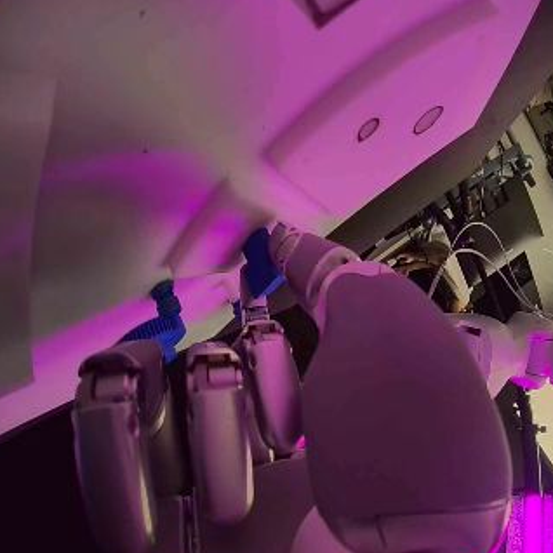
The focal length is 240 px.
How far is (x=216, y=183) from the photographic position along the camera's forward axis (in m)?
0.092

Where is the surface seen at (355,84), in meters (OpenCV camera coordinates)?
(0.027, -0.058, 0.075)

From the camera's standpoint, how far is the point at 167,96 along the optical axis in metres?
0.053

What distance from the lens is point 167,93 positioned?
0.052 m

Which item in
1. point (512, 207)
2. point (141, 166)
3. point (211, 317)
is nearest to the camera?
point (141, 166)

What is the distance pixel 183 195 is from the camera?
0.087m

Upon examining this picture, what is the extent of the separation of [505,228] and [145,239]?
151.4 centimetres

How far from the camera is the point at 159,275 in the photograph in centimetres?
12.1

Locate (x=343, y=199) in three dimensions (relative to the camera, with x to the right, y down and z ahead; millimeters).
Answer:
(46, -45, 160)

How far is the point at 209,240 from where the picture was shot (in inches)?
4.37

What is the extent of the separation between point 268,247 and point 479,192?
1416mm

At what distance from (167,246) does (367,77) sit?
3.95 inches

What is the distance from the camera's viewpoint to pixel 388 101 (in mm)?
84

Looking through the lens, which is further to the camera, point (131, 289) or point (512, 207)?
point (512, 207)

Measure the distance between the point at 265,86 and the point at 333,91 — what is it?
0.028 metres

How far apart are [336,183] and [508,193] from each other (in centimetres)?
147.8

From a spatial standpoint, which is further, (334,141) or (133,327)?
(133,327)

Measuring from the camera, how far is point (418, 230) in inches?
51.70

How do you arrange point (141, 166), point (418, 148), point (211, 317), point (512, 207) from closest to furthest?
point (141, 166) → point (418, 148) → point (211, 317) → point (512, 207)

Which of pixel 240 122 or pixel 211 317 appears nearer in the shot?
pixel 240 122

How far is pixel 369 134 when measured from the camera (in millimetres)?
102

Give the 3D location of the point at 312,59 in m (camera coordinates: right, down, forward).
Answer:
(0.009, -0.056, 0.064)
